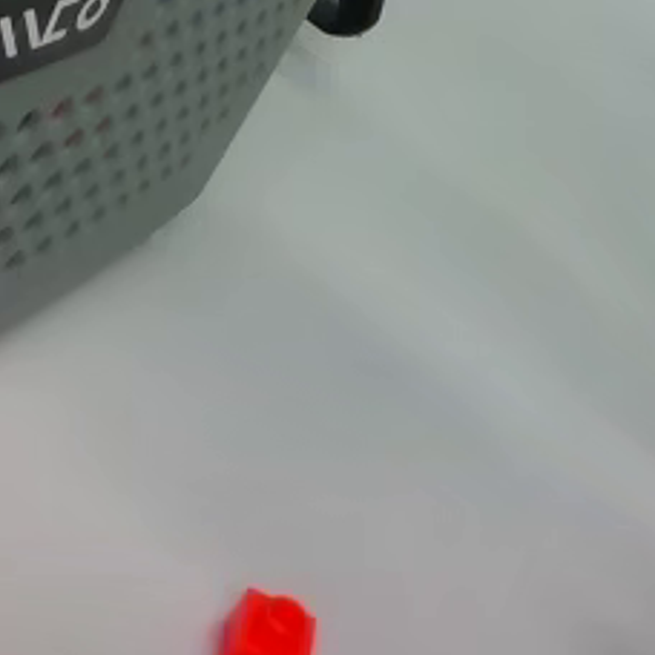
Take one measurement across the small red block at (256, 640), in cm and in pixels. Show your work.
Real size: about 1.7 cm
Edges: (226, 633), (309, 654)
Size in the image = sqrt((309 - 226)^2 + (654 - 633)^2) = 86 px
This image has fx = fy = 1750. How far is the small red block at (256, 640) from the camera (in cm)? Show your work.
Distance = focal length * real size / size in the image = 1750 * 1.7 / 86 = 34.6 cm
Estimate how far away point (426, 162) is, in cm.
54.5
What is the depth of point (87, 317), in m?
0.400
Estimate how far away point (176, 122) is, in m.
0.379
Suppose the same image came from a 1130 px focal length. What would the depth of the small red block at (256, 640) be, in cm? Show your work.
Distance = focal length * real size / size in the image = 1130 * 1.7 / 86 = 22.3 cm
